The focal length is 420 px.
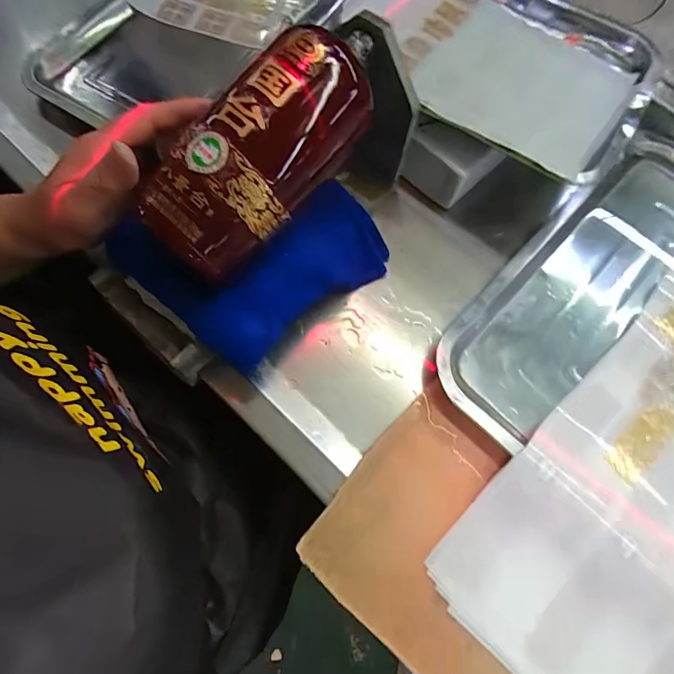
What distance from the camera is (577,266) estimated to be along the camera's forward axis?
363mm

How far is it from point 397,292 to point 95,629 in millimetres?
283

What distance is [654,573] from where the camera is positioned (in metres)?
0.27

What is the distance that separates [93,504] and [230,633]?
0.805 ft

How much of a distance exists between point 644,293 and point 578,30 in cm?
25.1

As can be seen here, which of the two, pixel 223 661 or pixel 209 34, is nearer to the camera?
pixel 223 661

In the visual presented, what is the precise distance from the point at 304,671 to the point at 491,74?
3.391ft

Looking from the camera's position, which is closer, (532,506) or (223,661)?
(532,506)

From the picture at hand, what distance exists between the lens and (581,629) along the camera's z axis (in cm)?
26.4

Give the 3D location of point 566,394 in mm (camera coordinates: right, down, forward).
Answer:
(179, 45, 327)

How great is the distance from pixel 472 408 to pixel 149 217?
25.2 centimetres

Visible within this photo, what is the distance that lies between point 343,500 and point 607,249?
1.027ft

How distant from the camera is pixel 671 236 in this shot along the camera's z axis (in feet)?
1.25

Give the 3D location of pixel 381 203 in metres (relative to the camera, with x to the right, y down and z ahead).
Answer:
(0.040, -0.119, 0.373)

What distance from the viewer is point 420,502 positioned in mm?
287

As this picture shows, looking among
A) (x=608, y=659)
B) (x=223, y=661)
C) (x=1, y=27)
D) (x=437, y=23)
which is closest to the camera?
(x=608, y=659)

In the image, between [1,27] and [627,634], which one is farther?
[1,27]

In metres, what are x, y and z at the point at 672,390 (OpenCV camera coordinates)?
(0.265, 0.042, 0.331)

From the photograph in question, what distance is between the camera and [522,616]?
10.50 inches

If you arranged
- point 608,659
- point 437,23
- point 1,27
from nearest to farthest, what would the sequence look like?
point 608,659 < point 437,23 < point 1,27

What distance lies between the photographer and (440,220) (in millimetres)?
383

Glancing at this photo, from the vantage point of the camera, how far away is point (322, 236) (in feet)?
1.08

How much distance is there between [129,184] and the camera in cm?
24.7
